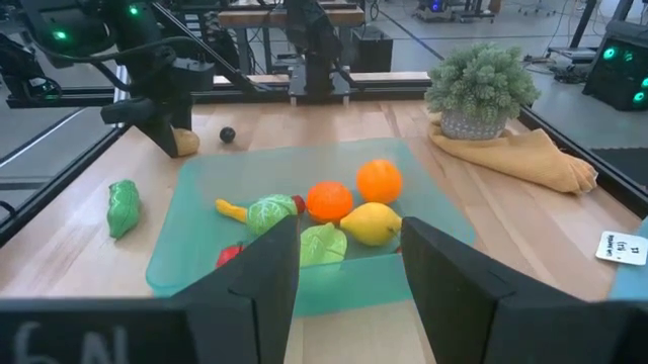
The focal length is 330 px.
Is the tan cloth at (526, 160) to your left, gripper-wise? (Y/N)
N
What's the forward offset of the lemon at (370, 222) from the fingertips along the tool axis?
0.192 meters
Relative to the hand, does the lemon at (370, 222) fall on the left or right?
right
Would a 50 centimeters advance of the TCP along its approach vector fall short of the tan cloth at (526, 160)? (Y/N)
N
